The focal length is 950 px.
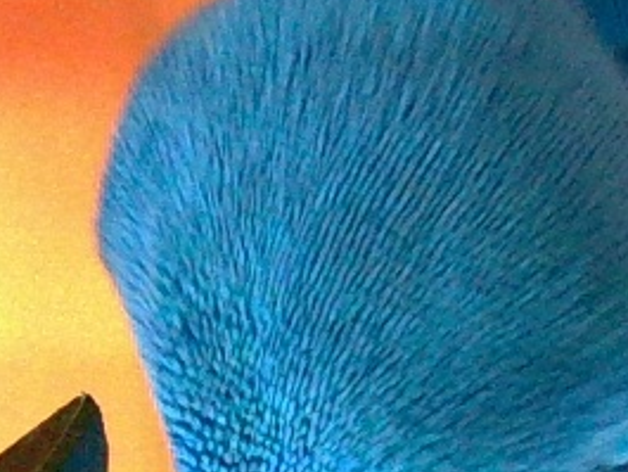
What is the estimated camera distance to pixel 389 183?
0.404 ft

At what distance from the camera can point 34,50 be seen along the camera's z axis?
245mm

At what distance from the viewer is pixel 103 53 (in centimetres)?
24.4

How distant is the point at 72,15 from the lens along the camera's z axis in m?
0.244

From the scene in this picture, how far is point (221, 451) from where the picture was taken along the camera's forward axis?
0.397ft

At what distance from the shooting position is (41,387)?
0.248 metres

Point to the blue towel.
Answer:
[453, 326]

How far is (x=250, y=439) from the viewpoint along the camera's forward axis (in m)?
0.120
